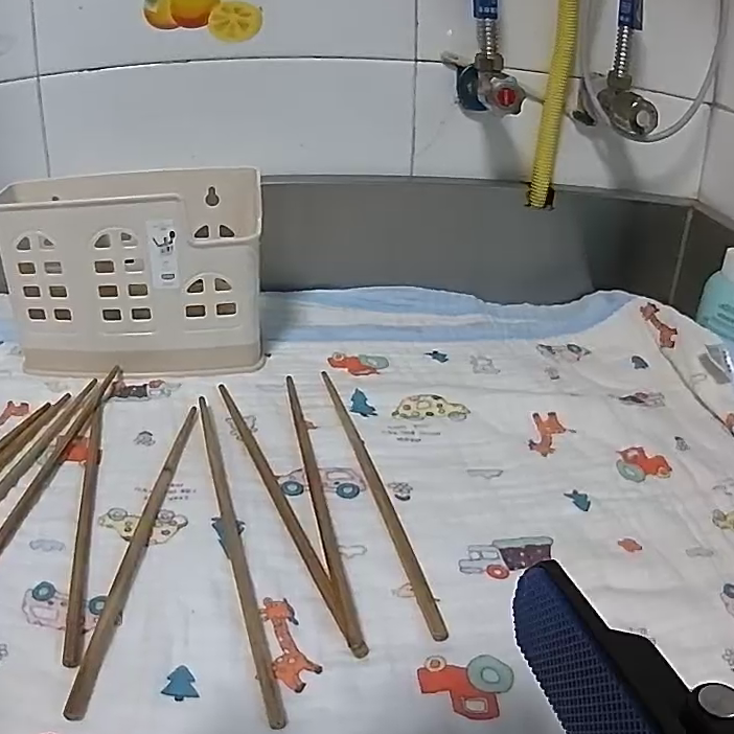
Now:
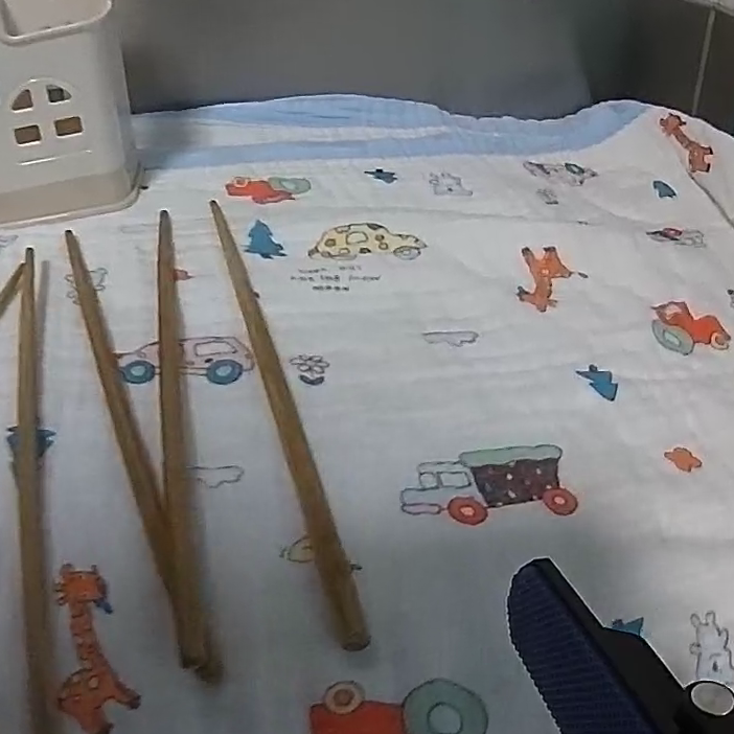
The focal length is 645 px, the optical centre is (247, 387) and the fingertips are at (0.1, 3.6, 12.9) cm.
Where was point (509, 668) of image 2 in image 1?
[517, 649]
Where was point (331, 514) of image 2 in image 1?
[422, 572]
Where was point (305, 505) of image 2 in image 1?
[406, 567]
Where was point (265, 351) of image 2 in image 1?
[373, 479]
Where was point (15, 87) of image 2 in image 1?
[192, 276]
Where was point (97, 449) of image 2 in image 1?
[273, 534]
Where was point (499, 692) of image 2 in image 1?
[517, 662]
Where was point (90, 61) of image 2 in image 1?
[248, 265]
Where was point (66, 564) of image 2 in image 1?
[266, 598]
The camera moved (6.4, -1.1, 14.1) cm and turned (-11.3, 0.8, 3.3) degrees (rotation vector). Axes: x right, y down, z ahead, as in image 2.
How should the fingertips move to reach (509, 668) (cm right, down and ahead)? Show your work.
Match in image 1: (517, 649)
Lens distortion: too large to triangulate
Depth: about 15.0 cm
Right of the camera: about 7.0 cm
Down from the camera: about 7.5 cm
Offset = (right, down, depth) - fingertips = (7.0, 7.5, 15.0) - (0.1, 3.6, 12.9) = (6.9, 3.9, 2.1) cm
If I closed now, would that point be between the fingertips? no
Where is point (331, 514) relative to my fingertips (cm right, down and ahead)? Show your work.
Match in image 1: (422, 572)
Lens distortion: too large to triangulate
Depth: about 19.1 cm
Right of the camera: about 2.6 cm
Down from the camera: about 3.9 cm
Offset = (right, down, depth) - fingertips = (2.6, 3.9, 19.1) - (0.1, 3.6, 12.9) = (2.5, 0.3, 6.2) cm
If I closed now, would that point be between the fingertips? no
